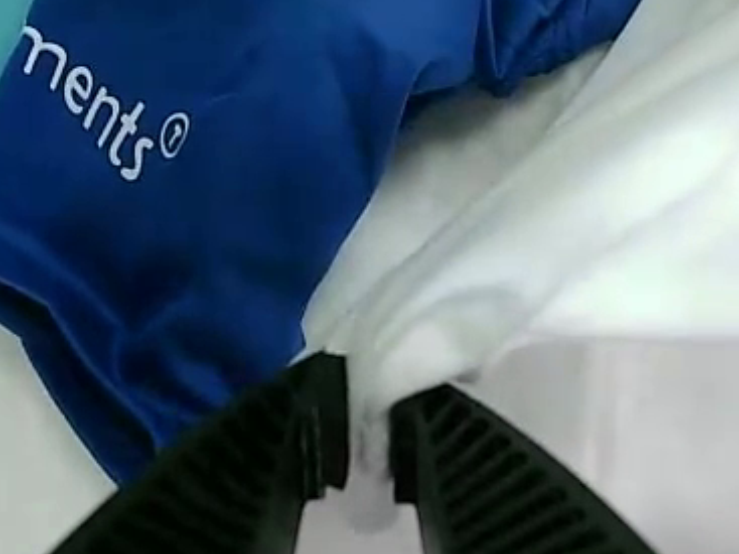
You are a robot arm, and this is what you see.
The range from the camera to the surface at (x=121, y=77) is 0.248 meters.
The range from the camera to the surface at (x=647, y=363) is 0.225 meters.
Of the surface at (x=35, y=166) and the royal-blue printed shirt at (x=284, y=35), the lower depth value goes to the royal-blue printed shirt at (x=284, y=35).
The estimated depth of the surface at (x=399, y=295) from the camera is 0.148 meters.
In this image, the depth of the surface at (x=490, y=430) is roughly 0.117 meters.
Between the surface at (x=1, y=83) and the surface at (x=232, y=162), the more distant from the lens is the surface at (x=1, y=83).
